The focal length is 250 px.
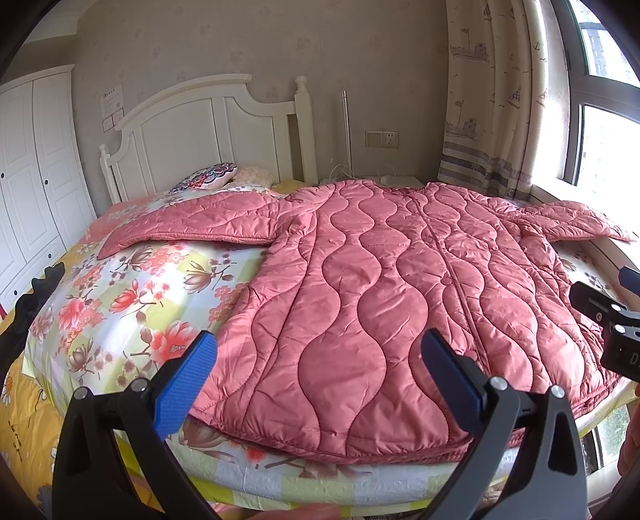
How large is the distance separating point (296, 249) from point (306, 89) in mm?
1101

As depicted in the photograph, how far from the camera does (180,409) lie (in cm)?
7.0

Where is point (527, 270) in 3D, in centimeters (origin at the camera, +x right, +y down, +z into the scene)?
(33.9, 0.8, 29.7)

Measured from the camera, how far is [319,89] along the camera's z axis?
42.05 inches

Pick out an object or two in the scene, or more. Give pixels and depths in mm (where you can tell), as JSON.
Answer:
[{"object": "patterned cushion", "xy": [206, 178], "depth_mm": 1016}, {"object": "striped printed curtain", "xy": [488, 99], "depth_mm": 658}, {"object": "white wardrobe", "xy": [28, 168]}, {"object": "white wooden headboard", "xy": [207, 128], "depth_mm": 1171}, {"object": "floral sheet", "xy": [131, 296], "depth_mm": 310}]

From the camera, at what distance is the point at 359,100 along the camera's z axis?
109.2cm

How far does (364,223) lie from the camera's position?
0.454m

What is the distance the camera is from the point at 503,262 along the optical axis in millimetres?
318

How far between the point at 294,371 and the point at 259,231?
0.289m

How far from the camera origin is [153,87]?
0.991 metres

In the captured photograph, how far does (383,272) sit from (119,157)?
1929 mm

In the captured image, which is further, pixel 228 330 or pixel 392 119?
pixel 392 119

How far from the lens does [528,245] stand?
334 mm

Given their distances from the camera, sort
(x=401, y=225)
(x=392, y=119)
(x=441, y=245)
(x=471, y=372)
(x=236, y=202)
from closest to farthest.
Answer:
(x=471, y=372) → (x=441, y=245) → (x=401, y=225) → (x=236, y=202) → (x=392, y=119)

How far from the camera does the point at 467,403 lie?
0.063m

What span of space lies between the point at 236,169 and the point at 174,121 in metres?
0.584

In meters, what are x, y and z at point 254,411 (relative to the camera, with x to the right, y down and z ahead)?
(-0.056, 0.126, 0.183)

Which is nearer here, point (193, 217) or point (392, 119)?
point (193, 217)
